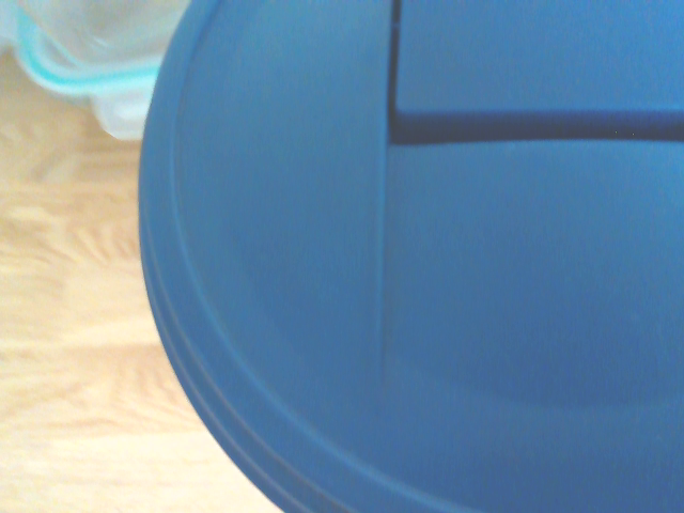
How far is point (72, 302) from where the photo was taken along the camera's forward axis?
376 mm

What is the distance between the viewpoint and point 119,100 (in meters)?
0.348

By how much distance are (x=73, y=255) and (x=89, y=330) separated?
0.151ft

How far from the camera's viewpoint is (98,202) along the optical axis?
39.1 cm

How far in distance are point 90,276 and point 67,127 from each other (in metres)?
0.096

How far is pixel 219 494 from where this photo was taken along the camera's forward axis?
351 millimetres

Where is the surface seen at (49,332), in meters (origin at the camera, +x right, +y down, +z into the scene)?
(-0.167, 0.047, 0.371)

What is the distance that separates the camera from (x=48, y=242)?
15.14 inches

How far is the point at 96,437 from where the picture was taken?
357 millimetres

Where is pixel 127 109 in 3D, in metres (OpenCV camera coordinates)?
(-0.116, -0.076, 0.351)

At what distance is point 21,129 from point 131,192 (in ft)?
0.264

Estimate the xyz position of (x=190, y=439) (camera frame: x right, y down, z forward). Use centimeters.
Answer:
(-8.4, 10.4, 35.8)

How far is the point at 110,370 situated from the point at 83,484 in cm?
6.1

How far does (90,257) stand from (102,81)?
10.3 cm

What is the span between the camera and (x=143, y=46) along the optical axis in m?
0.357

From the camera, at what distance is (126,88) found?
1.132 ft

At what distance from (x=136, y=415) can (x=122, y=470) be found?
0.029m

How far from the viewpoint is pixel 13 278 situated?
37.9 cm
